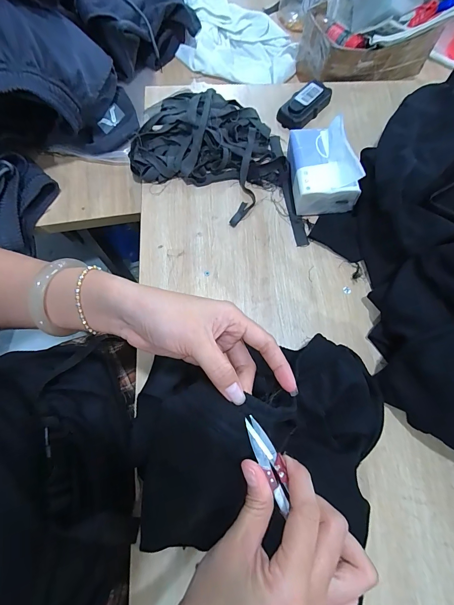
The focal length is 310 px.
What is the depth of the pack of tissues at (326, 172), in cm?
46.7
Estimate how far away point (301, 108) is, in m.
0.526
